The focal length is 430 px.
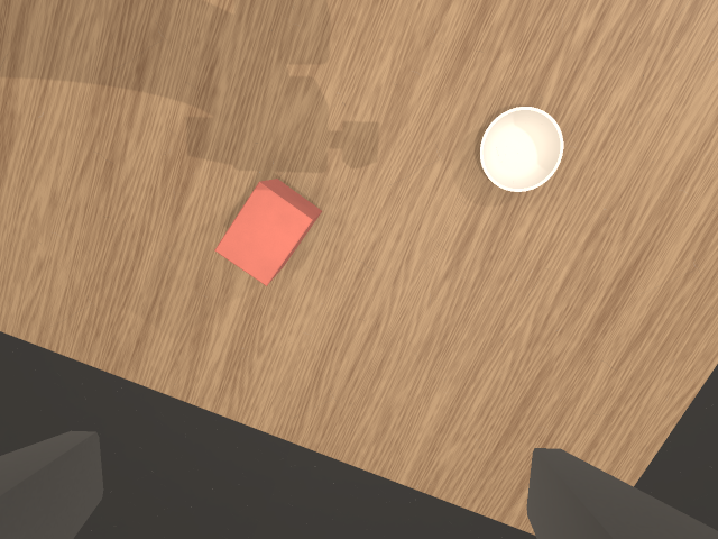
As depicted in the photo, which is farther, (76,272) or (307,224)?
(76,272)

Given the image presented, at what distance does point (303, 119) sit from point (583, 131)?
10.90 inches

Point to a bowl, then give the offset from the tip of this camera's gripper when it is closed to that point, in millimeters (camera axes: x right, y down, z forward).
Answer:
[522,148], offset (171, -165, 329)

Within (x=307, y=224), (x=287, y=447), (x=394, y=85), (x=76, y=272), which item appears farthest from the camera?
(x=287, y=447)

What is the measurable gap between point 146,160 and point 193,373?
0.793 ft

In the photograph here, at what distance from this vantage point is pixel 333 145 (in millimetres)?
436

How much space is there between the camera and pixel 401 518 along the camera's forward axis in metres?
1.565

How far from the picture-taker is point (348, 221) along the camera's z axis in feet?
1.489

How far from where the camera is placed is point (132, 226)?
463 mm

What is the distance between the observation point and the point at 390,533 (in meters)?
1.583

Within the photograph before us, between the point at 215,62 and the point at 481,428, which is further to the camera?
the point at 481,428

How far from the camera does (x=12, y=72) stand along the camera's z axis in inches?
16.94

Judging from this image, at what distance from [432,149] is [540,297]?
19.5cm

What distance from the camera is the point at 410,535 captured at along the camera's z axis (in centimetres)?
158.1

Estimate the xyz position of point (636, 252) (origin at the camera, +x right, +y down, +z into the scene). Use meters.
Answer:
(0.289, -0.018, 0.451)

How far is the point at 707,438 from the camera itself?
4.741ft

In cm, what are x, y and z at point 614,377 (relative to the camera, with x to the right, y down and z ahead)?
(28.6, 12.2, 48.5)

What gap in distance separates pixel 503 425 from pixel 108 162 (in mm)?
521

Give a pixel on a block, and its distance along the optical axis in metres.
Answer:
(267, 229), 0.383 metres
